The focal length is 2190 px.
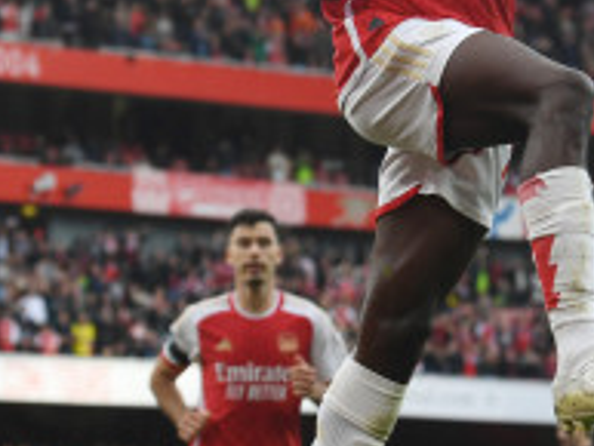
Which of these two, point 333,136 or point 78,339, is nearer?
point 78,339

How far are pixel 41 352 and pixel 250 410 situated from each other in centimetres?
2400

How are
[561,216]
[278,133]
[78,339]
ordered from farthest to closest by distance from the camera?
[278,133] > [78,339] > [561,216]

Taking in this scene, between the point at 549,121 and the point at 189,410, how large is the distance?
665cm

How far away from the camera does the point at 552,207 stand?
6.06 m

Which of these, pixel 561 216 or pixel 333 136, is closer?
pixel 561 216

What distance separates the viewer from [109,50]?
133 feet

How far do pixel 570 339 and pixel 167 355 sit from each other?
290 inches

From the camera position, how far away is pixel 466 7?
6511 millimetres

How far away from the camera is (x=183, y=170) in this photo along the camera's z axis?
42565 mm

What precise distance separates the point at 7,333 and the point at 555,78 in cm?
3082

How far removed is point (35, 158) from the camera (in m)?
41.1

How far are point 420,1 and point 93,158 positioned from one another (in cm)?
3594

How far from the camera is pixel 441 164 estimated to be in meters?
6.56

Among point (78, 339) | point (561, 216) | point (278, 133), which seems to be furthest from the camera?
point (278, 133)

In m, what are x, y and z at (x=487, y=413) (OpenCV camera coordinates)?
(3.35, 3.36, 38.41)

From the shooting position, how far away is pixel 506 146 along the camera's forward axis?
21.5 ft

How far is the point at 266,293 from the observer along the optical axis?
12.8 metres

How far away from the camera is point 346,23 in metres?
6.54

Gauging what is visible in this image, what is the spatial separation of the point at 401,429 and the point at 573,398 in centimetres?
3548

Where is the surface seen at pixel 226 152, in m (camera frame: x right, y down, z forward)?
(-1.39, -1.40, 43.45)

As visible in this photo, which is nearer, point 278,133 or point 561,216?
point 561,216

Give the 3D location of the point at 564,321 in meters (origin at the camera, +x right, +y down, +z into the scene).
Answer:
(0.75, 0.28, 6.08)
